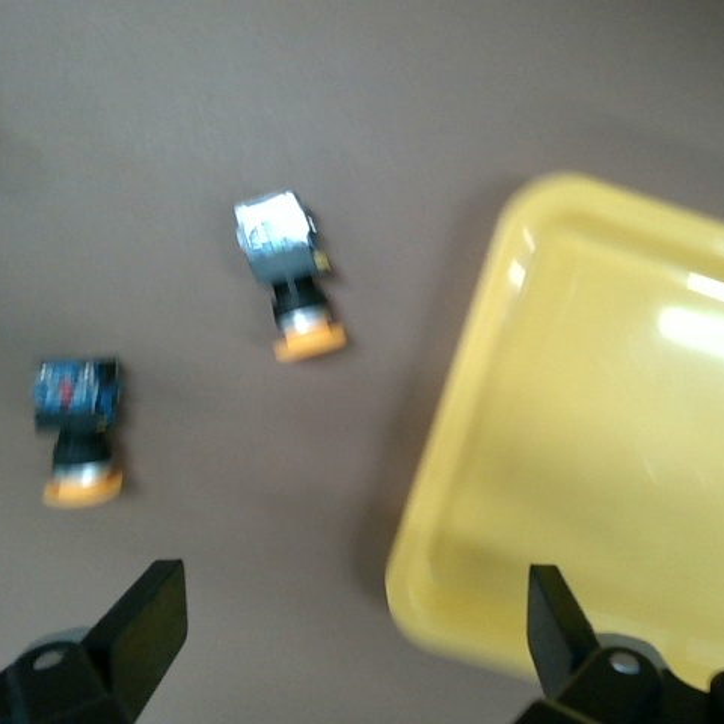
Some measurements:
Q: What horizontal-and-vertical displacement aligns the gripper with the yellow tray at pixel (656, 429)?
A: Move 0.162 meters right and 0.002 meters up.
Q: What's the remaining forward stroke to the yellow tray at pixel (656, 429)?
A: Around 0.175 meters to go.
